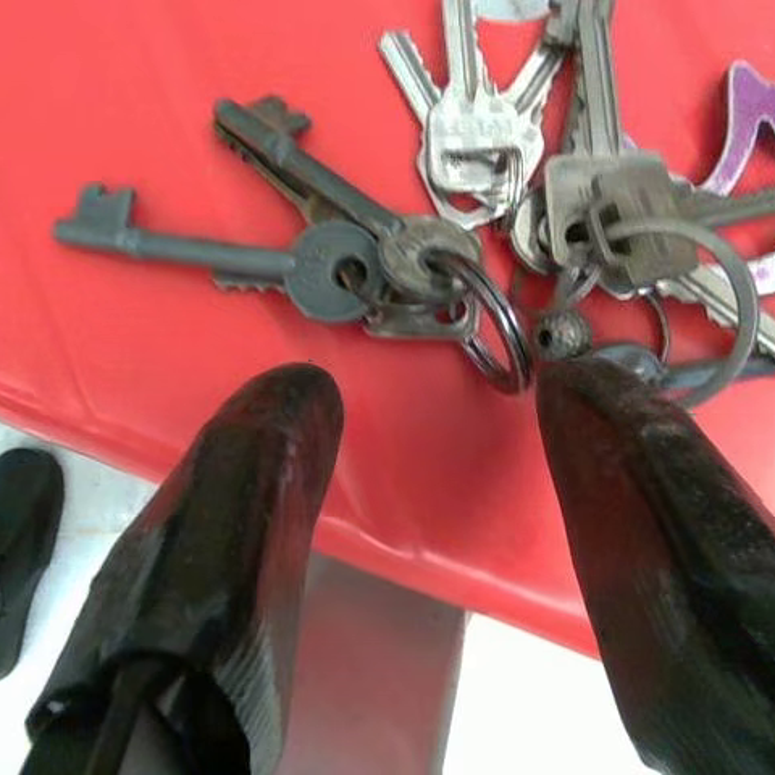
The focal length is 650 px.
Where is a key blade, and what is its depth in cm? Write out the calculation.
Position in the image: (402, 57)
Edge pixels: (389, 33), (429, 109)
Size in the image = √((429 − 389)² + (109 − 33)²) = 86 px
True size ≈ 1.7 cm
Depth = focal length × true size / size in the image = 650 × 1.7 / 86 = 12.8 cm
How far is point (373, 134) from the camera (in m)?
0.127
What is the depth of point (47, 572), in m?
0.549
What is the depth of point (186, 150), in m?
0.128
